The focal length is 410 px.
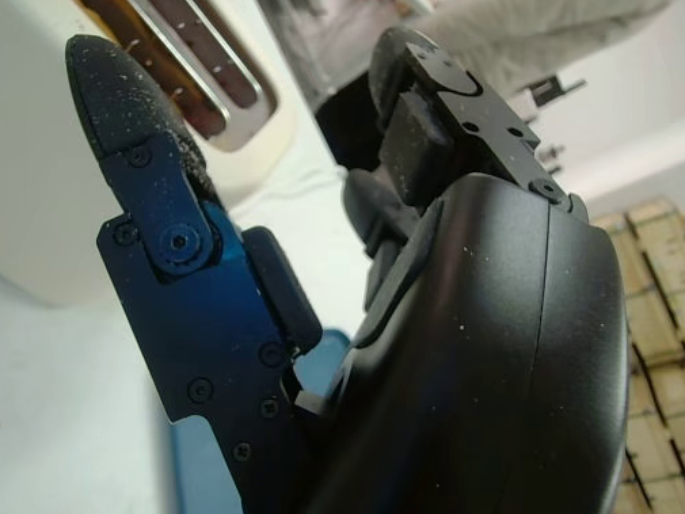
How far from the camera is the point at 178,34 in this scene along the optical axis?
200 mm

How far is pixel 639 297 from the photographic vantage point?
239.5 centimetres

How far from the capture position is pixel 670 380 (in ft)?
7.908

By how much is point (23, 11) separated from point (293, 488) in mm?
162

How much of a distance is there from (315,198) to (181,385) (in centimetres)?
52.9

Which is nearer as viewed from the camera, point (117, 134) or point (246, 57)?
point (117, 134)

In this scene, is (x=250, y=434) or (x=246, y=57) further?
(x=246, y=57)

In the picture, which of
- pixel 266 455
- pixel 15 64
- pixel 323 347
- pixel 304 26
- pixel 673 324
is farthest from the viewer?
pixel 304 26

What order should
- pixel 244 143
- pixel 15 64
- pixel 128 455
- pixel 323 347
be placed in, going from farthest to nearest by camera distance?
pixel 323 347 > pixel 128 455 > pixel 244 143 > pixel 15 64

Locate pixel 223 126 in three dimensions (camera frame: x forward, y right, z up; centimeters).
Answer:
(19.0, -5.5, 6.0)

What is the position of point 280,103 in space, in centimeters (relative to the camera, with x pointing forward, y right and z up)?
(23.6, -3.6, 8.7)

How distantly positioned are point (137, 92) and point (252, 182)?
0.114 m

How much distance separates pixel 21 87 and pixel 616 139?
11.321 feet

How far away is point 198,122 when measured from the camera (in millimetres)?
194

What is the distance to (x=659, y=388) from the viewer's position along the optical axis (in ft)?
8.057

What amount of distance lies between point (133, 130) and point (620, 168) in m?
3.215

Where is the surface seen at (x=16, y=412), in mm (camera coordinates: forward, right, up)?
(204, -167, -80)

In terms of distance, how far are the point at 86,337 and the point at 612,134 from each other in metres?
3.427

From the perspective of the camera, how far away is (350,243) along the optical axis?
61.8 cm

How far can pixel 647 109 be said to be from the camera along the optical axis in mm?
2735

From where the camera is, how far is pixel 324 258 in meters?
0.533

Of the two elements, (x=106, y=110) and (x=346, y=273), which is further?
(x=346, y=273)

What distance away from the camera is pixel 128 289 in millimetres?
69
